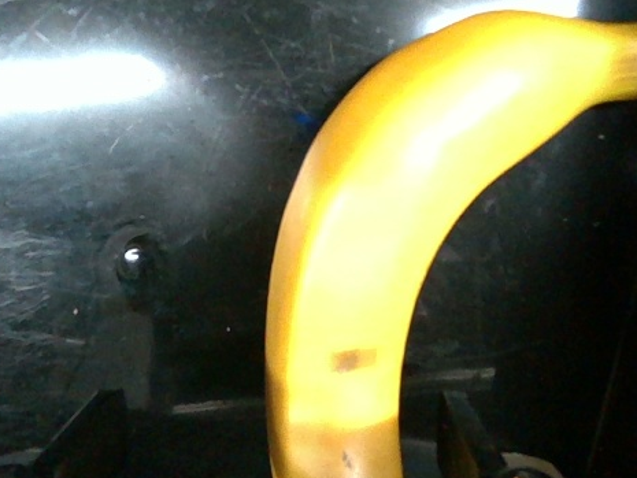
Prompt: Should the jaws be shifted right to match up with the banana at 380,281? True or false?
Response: True.

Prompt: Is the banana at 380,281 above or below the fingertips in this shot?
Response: Above.

